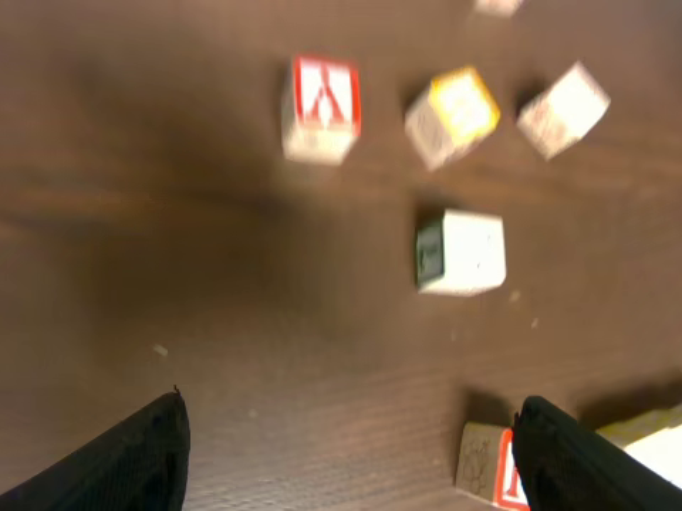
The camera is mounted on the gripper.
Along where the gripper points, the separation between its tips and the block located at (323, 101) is 13.3 centimetres.
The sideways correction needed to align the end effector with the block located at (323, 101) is 1.2 centimetres to the left.
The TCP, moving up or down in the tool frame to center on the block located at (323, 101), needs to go 4.5 centimetres up.
